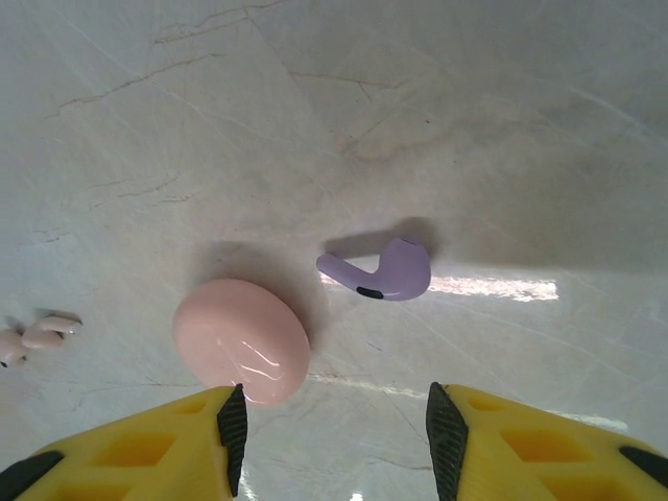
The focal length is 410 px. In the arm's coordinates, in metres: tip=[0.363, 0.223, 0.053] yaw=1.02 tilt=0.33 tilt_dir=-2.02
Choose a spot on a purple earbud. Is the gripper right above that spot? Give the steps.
Purple earbud: pixel (402, 277)
Going straight down, the gripper lands at: (377, 304)
Gap right in the picture ≈ 0.008 m
Gap up in the picture ≈ 0.016 m
Picture right, in the arm's axes = (cos(yaw), sin(yaw)) = (cos(1.02), sin(1.02)) = (0.523, 0.852)
Picture up, in the arm's axes = (-sin(yaw), cos(yaw)) = (-0.852, 0.523)
Move = gap right × picture right + gap up × picture up = 0.008 × (0.523, 0.852) + 0.016 × (-0.852, 0.523) = (-0.009, 0.015) m
Goal = tip + move = (0.363, 0.223) + (-0.009, 0.015) = (0.354, 0.238) m
Length of the move = √((-0.009)² + 0.015²) = 0.017 m
Lined up (within 0.02 m)? 0.017 < 0.02, so yes
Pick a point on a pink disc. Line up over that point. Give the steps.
Pink disc: pixel (237, 334)
Going straight down, the gripper lands at: (377, 304)
Gap right in the picture ≈ -0.040 m
Gap up in the picture ≈ -0.007 m
Picture right, in the arm's axes = (cos(yaw), sin(yaw)) = (cos(1.02), sin(1.02)) = (0.523, 0.852)
Picture up, in the arm's axes = (-sin(yaw), cos(yaw)) = (-0.852, 0.523)
Move = gap right × picture right + gap up × picture up = -0.040 × (0.523, 0.852) + (-0.007) × (-0.852, 0.523) = (-0.015, -0.038) m
Goal = tip + move = (0.363, 0.223) + (-0.015, -0.038) = (0.348, 0.185) m
Length of the move = √((-0.015)² + (-0.038)²) = 0.041 m
Lined up to begin with (within 0.02 m)? 0.041 ≥ 0.02, so no
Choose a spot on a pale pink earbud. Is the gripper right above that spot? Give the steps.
Pale pink earbud: pixel (45, 333)
Going straight down, the gripper lands at: (377, 304)
Gap right in the picture ≈ -0.160 m
Gap up in the picture ≈ -0.049 m
Picture right, in the arm's axes = (cos(yaw), sin(yaw)) = (cos(1.02), sin(1.02)) = (0.523, 0.852)
Picture up, in the arm's axes = (-sin(yaw), cos(yaw)) = (-0.852, 0.523)
Move = gap right × picture right + gap up × picture up = -0.160 × (0.523, 0.852) + (-0.049) × (-0.852, 0.523) = (-0.042, -0.162) m
Goal = tip + move = (0.363, 0.223) + (-0.042, -0.162) = (0.321, 0.061) m
Length of the move = √((-0.042)² + (-0.162)²) = 0.167 m
Lined up (within 0.02 m)? 0.167 ≥ 0.02, so no
